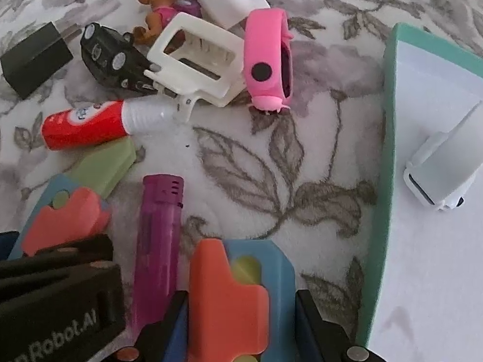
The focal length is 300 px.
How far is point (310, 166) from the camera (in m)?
0.139
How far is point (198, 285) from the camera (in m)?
0.104
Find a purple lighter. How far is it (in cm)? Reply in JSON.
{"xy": [162, 197], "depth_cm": 12.9}
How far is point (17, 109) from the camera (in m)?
0.165
